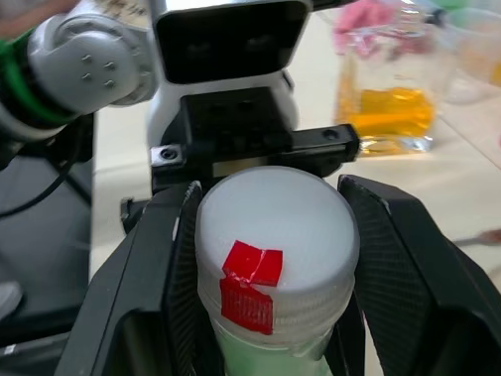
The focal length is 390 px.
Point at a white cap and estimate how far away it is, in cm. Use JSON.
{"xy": [281, 208], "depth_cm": 8.8}
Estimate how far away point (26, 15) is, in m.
0.860
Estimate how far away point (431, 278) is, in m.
0.060
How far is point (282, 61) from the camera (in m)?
0.125
